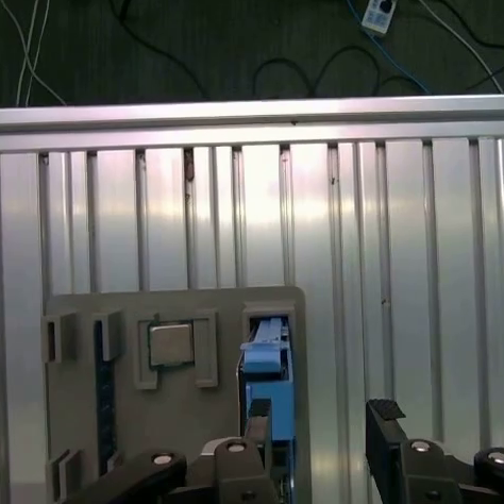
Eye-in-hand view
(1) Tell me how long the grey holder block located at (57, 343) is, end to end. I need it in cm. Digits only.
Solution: 4
